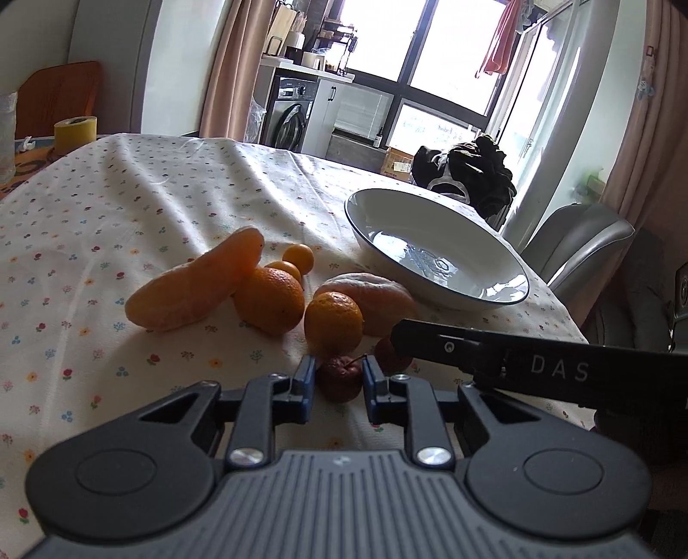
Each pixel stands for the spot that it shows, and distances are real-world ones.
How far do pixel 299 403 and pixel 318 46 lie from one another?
9.851ft

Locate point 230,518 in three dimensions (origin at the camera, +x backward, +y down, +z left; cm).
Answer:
(-4.1, 3.9, 1.8)

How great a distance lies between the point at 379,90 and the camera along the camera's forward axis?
2412 mm

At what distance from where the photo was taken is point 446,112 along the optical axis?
92.50 inches

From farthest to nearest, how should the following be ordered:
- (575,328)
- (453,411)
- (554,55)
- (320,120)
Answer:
1. (320,120)
2. (554,55)
3. (575,328)
4. (453,411)

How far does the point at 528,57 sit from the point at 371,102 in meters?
1.46

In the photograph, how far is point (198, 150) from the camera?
0.43 m

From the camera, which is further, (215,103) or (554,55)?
(554,55)

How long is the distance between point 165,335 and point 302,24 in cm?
283.0

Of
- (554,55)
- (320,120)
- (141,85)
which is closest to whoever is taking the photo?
(141,85)

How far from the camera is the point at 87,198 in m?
0.25

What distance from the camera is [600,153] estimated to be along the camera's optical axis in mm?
912

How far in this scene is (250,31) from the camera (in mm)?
910

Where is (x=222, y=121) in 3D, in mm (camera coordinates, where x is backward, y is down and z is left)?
(-1083, -654, 468)

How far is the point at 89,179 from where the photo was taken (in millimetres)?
280

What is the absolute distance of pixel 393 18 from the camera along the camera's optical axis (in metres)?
2.03

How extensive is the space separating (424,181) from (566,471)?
1306mm

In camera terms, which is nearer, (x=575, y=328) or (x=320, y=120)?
(x=575, y=328)

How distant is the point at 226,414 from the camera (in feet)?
0.29

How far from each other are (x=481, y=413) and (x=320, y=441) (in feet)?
0.33

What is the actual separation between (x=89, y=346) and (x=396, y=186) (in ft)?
1.68

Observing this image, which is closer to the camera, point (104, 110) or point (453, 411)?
point (453, 411)

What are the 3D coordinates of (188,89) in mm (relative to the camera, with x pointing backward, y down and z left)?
(-877, -697, 536)
